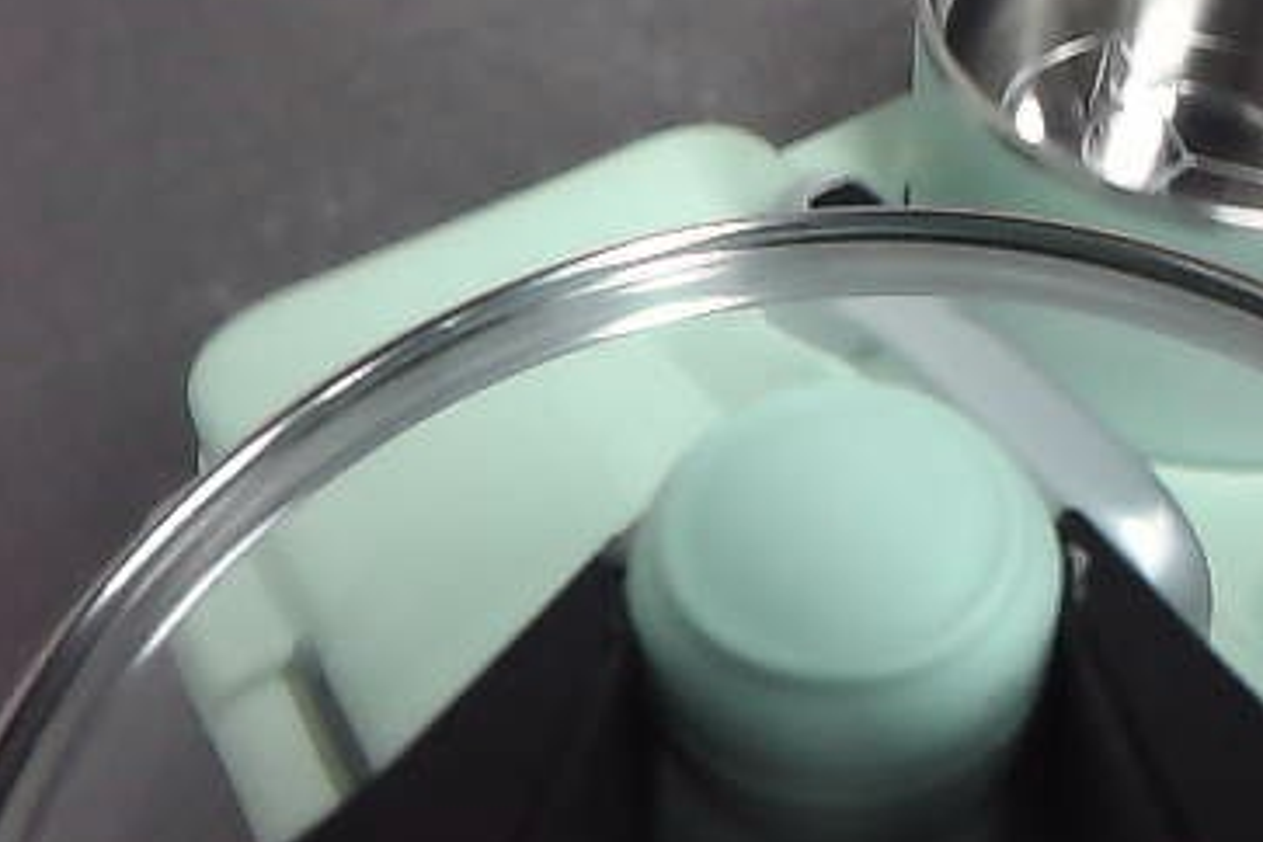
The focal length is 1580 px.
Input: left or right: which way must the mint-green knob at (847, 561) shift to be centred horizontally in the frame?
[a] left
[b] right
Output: a
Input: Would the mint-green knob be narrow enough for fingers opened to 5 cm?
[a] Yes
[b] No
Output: a
